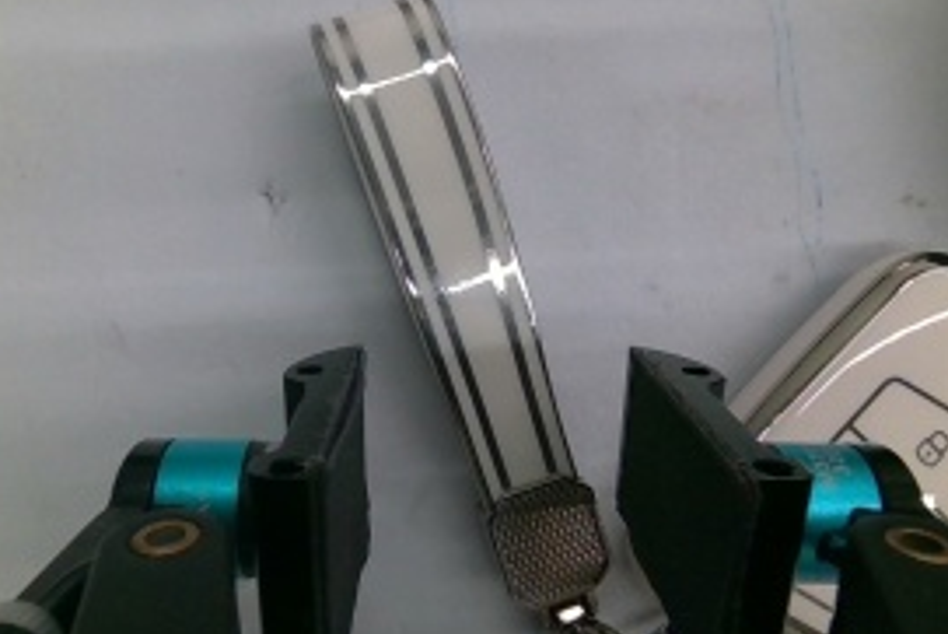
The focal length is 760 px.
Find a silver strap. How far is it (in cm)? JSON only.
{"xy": [390, 64], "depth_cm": 10.3}
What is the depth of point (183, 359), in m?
0.119
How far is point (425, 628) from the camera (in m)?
0.119
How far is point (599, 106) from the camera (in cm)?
12.4
